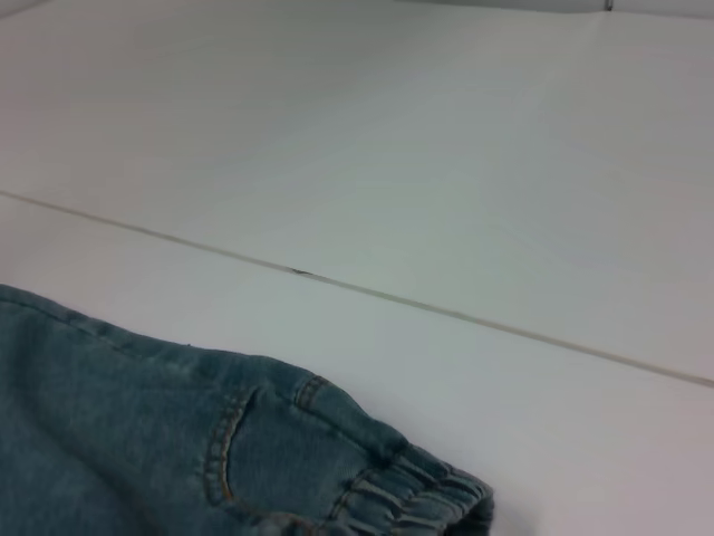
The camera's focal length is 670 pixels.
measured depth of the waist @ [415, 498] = 27 centimetres
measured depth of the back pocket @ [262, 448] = 31 centimetres
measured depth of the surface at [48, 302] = 43 centimetres
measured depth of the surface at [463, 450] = 34 centimetres
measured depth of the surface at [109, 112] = 71 centimetres
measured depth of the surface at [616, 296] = 42 centimetres
